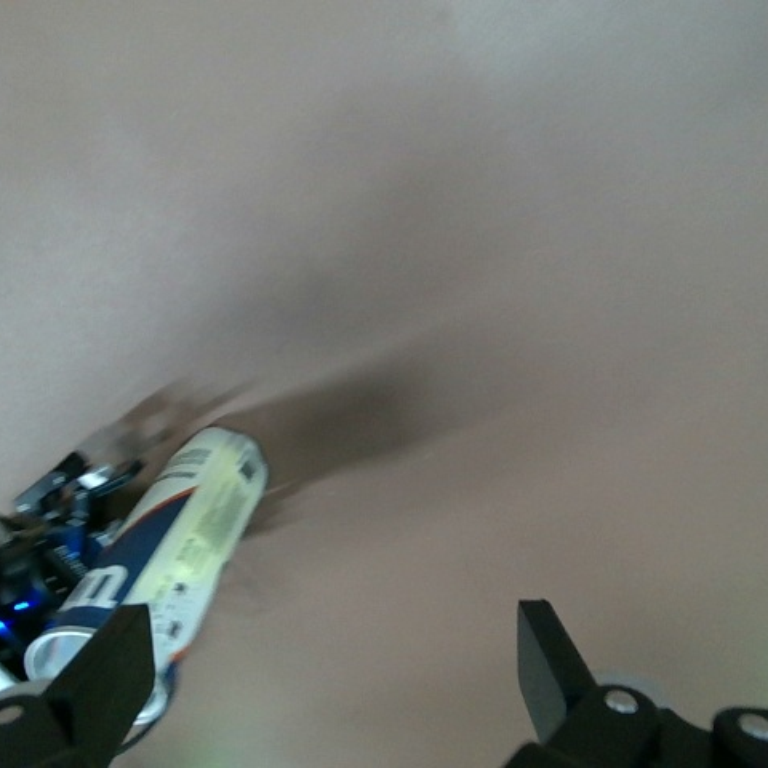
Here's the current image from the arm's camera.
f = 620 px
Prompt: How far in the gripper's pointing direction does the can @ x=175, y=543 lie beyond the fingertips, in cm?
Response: 20.9 cm

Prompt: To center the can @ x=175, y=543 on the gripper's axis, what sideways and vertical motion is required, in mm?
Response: 110 mm to the left; 60 mm down

